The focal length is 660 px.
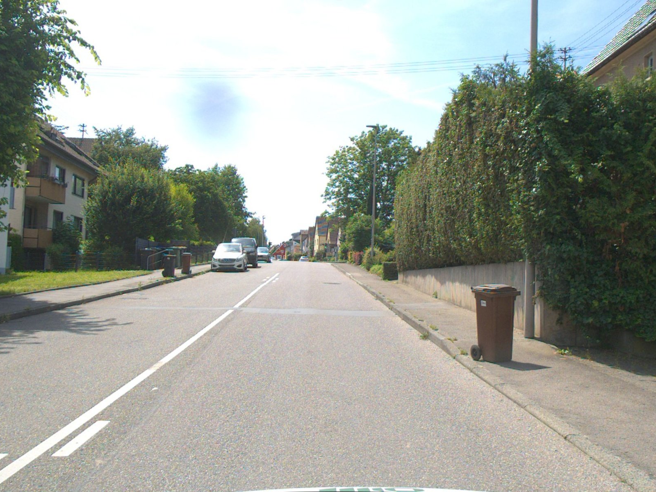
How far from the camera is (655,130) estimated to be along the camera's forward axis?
9258mm

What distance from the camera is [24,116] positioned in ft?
54.6

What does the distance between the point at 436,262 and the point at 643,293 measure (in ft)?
31.4

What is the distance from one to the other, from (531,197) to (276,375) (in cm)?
470

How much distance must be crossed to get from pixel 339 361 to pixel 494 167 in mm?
4414

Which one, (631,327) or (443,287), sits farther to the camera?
(443,287)

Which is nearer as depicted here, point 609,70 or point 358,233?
point 609,70

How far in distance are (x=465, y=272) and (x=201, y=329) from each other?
6.58 metres

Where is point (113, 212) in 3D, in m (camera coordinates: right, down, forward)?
(-11.76, -1.77, 36.41)

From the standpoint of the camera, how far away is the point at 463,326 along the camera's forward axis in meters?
11.7

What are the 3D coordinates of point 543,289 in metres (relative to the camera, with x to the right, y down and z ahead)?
(3.25, 0.62, 9.97)

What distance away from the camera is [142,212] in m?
37.3

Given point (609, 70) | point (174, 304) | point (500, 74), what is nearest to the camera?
point (609, 70)

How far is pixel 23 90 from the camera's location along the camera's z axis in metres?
15.7

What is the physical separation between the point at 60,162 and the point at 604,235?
38425 mm

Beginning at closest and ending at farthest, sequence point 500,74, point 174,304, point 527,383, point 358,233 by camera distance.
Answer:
point 527,383 < point 500,74 < point 174,304 < point 358,233

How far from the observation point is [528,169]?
9937 millimetres

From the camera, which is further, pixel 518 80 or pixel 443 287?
pixel 443 287

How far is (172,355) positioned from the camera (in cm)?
899

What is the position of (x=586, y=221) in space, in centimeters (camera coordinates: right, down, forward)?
(374, -34, 953)

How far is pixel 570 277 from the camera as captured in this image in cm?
969

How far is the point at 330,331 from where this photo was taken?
1197cm

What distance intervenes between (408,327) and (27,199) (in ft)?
104
